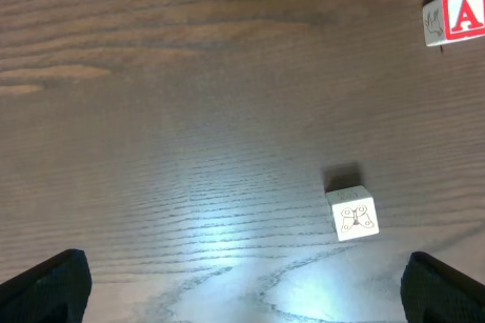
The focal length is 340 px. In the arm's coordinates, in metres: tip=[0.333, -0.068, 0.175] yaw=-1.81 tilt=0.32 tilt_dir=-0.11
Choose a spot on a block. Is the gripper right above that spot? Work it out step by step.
Block: at (350, 200)
Going straight down, the gripper lands at: (252, 158)
Offset right in the image ≈ 0.072 m
Offset up in the image ≈ -0.025 m
Image right, in the arm's axes = (cos(yaw), sin(yaw)) = (cos(-1.81), sin(-1.81)) = (-0.237, -0.972)
Image up, in the arm's axes = (-sin(yaw), cos(yaw)) = (0.972, -0.237)
Move = offset right * image right + offset up * image up = 0.072 * (-0.237, -0.972) + (-0.025) * (0.972, -0.237) = (-0.041, -0.064) m
Goal = tip + move = (0.333, -0.068) + (-0.041, -0.064) = (0.292, -0.132) m
Length of the move = sqrt((-0.041)^2 + (-0.064)^2) = 0.076 m
Lined up (within 0.02 m)? 0.076 >= 0.02, so no
